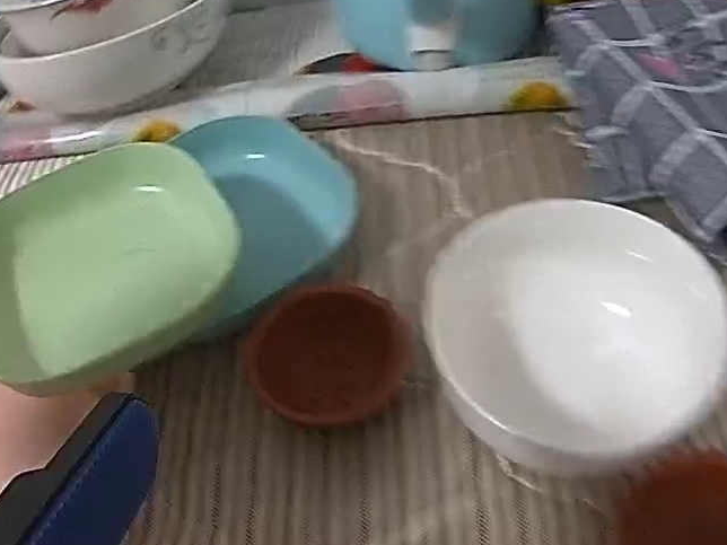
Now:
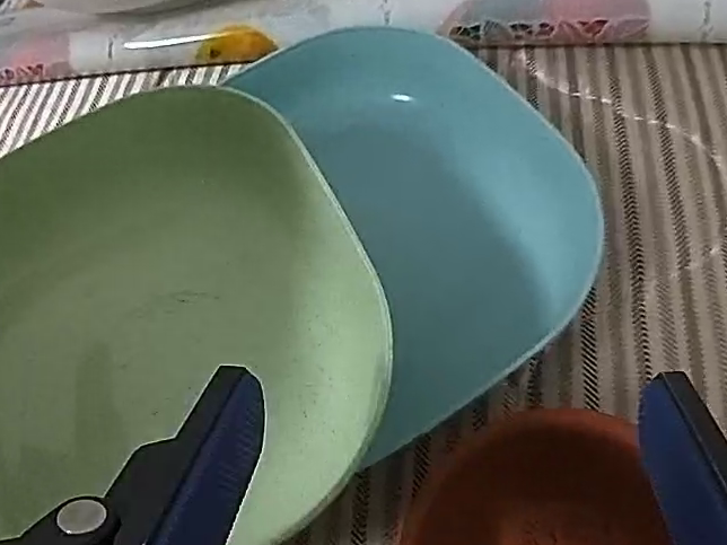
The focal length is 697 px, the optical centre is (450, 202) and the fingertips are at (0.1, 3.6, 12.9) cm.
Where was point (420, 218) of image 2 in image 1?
[261, 220]
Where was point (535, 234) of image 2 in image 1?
[325, 219]
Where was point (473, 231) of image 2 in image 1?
[292, 224]
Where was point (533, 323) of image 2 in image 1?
[318, 257]
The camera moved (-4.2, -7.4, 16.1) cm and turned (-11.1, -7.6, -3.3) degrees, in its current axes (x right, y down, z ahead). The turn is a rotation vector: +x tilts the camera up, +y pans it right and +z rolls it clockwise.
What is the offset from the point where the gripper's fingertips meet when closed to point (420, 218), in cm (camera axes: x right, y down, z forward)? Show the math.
Same point in image 1: (261, 220)
Lens distortion: small
Corrected for the turn = (261, 220) rotated by (11.1, 7.6, 3.3) degrees = (359, 77)
Shift in y = 77 − 218 = -141 px
Pixels from centre = 77 − 202 = -125 px
Depth = (focal length × move down − pixels from centre × move ahead) / shift = (697 × (-7.4) − (-125) × 16.1) / (-141) = (-5157.8 − (-2012.5)) / (-141) = -3145.3 / (-141) = 22.3 cm
Right of the camera = (x − centre x) × depth / focal length = (420 − 450) × 22.3 / 697 = -1.0 cm
Down from the camera = (y − centre y) × depth / focal length = (218 − 202) × 22.3 / 697 = 0.5 cm
From the fingertips = (right, down, depth) − fingertips = (-1.0, 0.5, 22.3) − (0.1, 3.6, 12.9) = (-1.1, -3.1, 9.4) cm
Is that point where the fingertips would close? no
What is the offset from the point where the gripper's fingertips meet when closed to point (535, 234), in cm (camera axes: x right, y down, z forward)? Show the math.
Same point in image 1: (325, 219)
Lens distortion: small
Corrected for the turn = (325, 219) rotated by (11.1, 7.6, 3.3) degrees = (421, 79)
Shift in y = 79 − 234 = -155 px
Pixels from centre = 79 − 202 = -123 px
Depth = (focal length × move down − pixels from centre × move ahead) / shift = (697 × (-7.4) − (-123) × 16.1) / (-155) = (-5157.8 − (-1980.3)) / (-155) = -3177.5 / (-155) = 20.5 cm
Right of the camera = (x − centre x) × depth / focal length = (535 − 450) × 20.5 / 697 = 2.5 cm
Down from the camera = (y − centre y) × depth / focal length = (234 − 202) × 20.5 / 697 = 0.9 cm
From the fingertips = (right, down, depth) − fingertips = (2.5, 0.9, 20.5) − (0.1, 3.6, 12.9) = (2.4, -2.7, 7.6) cm
Is that point where the fingertips would close? no
